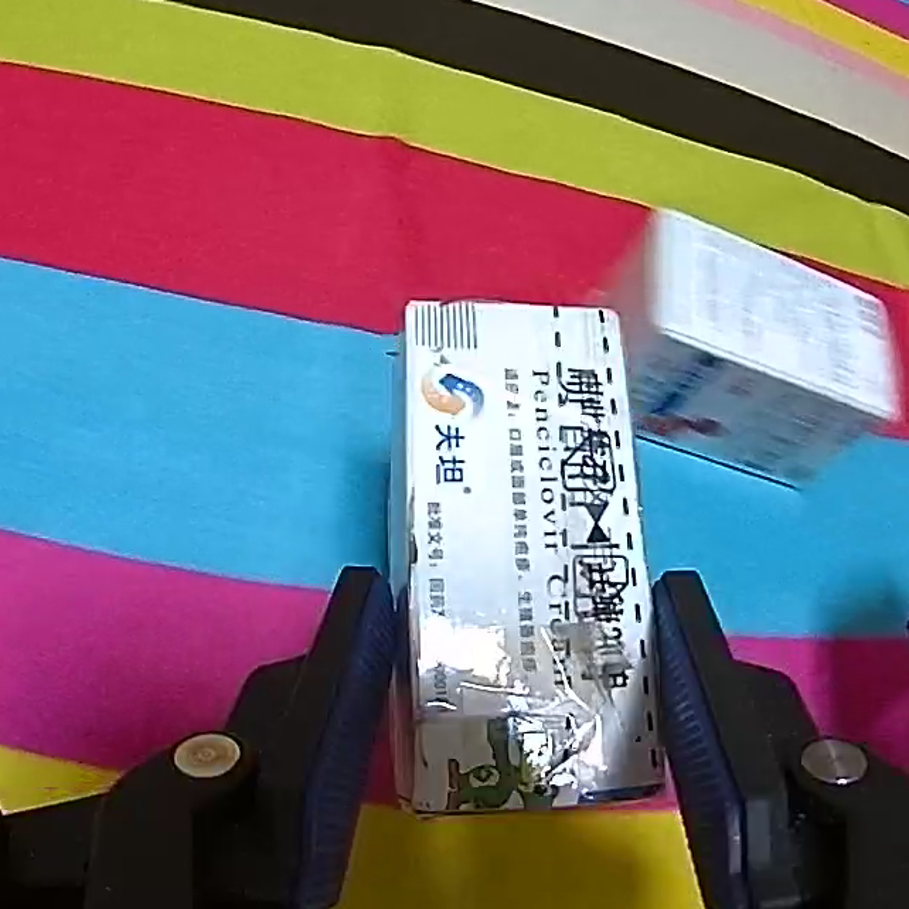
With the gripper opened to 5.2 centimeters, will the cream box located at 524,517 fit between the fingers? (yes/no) Yes.
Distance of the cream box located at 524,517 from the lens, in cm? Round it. It's about 11 centimeters away.
